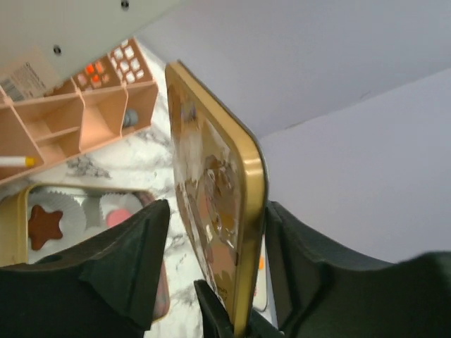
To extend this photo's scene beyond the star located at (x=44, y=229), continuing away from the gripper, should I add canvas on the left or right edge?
left
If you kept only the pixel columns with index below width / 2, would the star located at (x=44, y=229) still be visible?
yes
